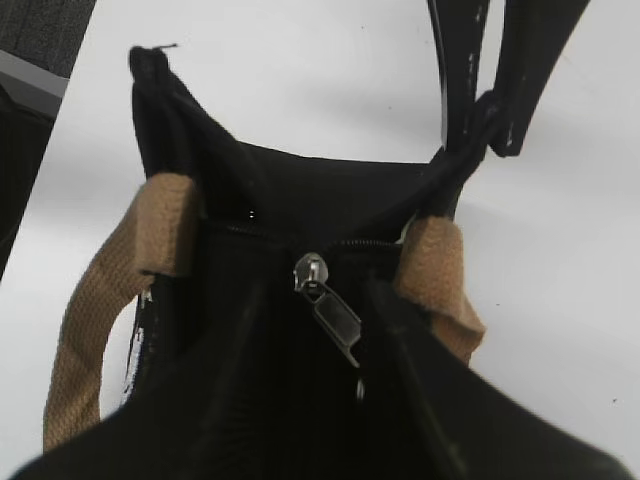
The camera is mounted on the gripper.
fingertip-to-zipper at 331,300 distance (cm) ... 0.7
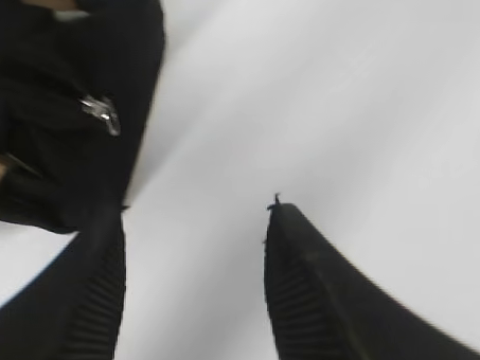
fingertip-to-zipper at 103,112 distance (cm) ... 22.4
